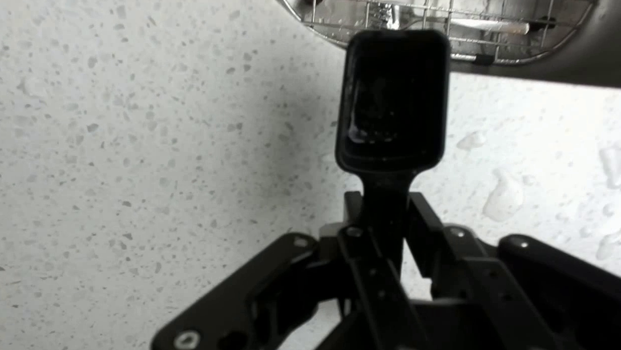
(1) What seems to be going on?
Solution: A gripper seems to be holding a black scoop-like utensil over a speckled counter near a sink.
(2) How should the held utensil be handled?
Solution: Grip it firmly by the handle and keep its hollow end level so nothing inside spills.
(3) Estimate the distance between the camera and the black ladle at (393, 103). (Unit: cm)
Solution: ~13.8 cm.
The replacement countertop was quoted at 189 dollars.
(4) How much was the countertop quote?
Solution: 189 dollars
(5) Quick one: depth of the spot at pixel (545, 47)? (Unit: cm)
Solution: ~41.0 cm.
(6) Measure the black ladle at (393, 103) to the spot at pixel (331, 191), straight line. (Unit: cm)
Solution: ~6.8 cm.
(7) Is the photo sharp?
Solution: No, it looks somewhat soft and grainy, with little detail in the dark areas.
